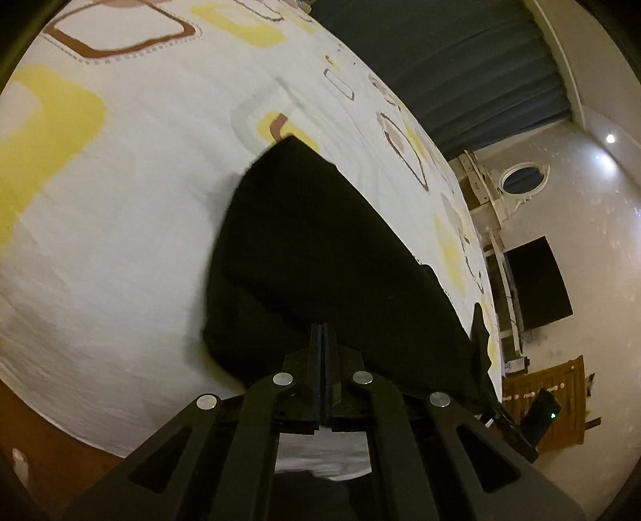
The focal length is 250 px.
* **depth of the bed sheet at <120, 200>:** 10.8 cm
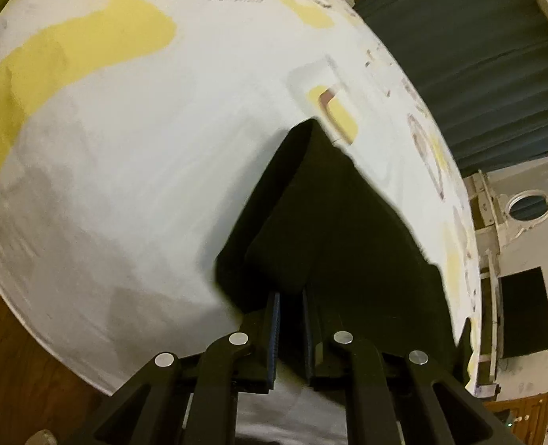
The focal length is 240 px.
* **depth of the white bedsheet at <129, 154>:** 10.7 cm
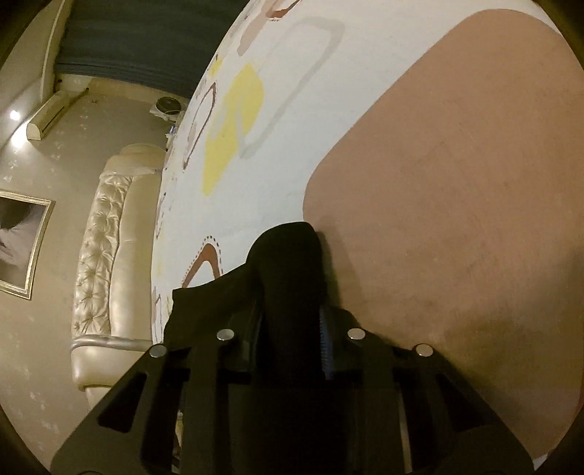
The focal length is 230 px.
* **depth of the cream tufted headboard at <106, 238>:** 108.0 cm
